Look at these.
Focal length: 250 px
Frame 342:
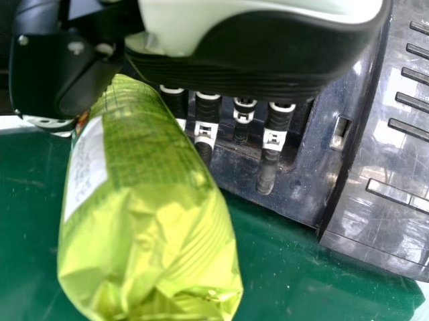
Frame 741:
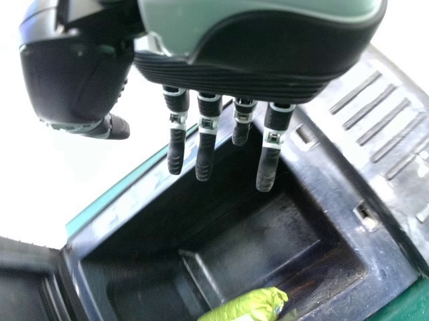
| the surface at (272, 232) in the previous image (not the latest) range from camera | 192 mm |
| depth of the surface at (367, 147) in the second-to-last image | 147 mm |
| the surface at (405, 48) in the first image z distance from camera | 133 mm |
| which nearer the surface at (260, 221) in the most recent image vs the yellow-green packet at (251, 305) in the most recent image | the yellow-green packet at (251, 305) in the most recent image |
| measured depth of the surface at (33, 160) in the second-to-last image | 167 mm |
